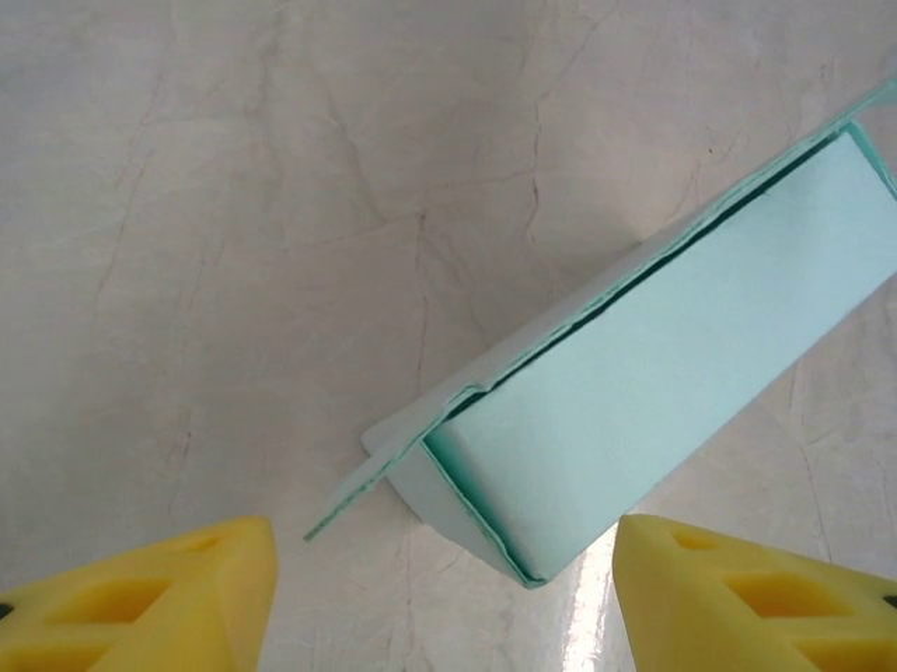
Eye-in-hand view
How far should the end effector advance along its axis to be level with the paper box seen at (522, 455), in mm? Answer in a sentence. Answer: In the gripper's forward direction, the gap from the tips to the paper box seen at (522, 455) measures 21 millimeters.
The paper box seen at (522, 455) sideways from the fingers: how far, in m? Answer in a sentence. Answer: The lateral move that lines the hand up with the paper box seen at (522, 455) is 0.016 meters to the right.
